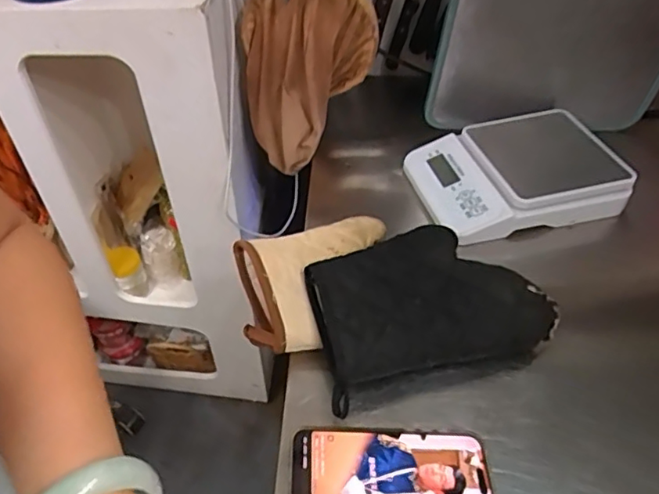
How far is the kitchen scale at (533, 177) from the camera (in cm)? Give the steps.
Endpoints: (422, 206), (631, 167)
True span ≈ 25.9 cm
Span in the image = √((631 − 422)² + (206 − 167)²) = 213 px
Focal length ≈ 540 px
Distance = focal length × true span / span in the image = 540 × 25.9 / 213 = 65.7 cm
